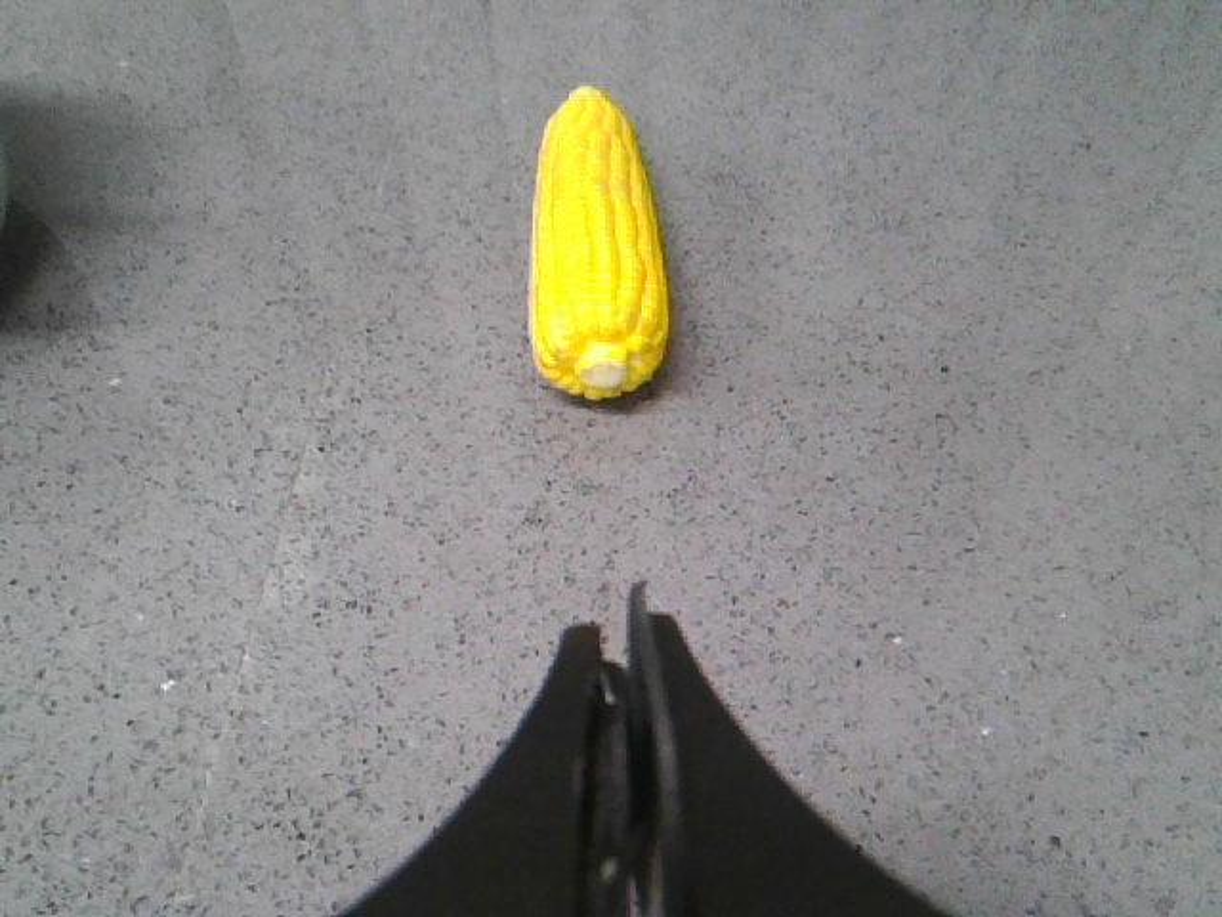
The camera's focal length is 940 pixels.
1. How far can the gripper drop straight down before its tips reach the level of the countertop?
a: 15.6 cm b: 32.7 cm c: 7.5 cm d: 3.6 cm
a
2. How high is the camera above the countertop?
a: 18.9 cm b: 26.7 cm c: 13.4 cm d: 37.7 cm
b
